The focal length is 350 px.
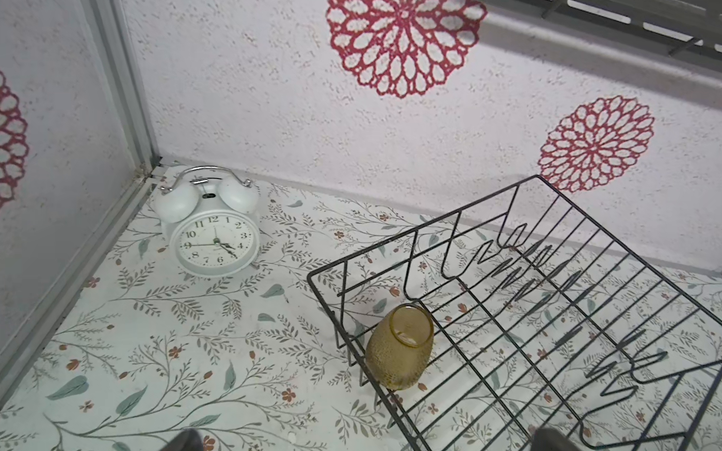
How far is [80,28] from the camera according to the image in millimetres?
457

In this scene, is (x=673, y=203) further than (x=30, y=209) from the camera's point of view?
Yes

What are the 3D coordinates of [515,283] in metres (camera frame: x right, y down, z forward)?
(0.252, 0.090, 0.548)

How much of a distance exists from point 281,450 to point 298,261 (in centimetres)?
23.2

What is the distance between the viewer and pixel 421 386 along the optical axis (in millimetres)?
410

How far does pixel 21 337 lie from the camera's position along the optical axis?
15.50 inches

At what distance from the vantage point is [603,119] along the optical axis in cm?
51.8

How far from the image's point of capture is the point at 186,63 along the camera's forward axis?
496mm

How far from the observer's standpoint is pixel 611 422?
1.369ft

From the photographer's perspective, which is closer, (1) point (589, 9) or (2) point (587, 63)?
(1) point (589, 9)

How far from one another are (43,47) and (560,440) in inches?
23.16

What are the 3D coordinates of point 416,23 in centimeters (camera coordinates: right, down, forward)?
(7.1, -23.5, 44.9)

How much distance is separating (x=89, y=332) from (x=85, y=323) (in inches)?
0.47

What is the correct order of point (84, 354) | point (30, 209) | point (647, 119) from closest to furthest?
point (84, 354)
point (30, 209)
point (647, 119)

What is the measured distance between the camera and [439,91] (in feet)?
1.655

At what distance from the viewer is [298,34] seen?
464mm

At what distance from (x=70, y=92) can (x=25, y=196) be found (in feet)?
0.450

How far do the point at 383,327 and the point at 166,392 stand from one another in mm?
236

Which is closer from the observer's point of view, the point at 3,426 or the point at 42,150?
the point at 3,426

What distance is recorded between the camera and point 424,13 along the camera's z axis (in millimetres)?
441

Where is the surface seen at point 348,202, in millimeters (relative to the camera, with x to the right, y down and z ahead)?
(-21, -35, 607)

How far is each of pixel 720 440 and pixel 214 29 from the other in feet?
2.756

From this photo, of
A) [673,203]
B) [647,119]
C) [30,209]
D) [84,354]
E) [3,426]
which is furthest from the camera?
[673,203]
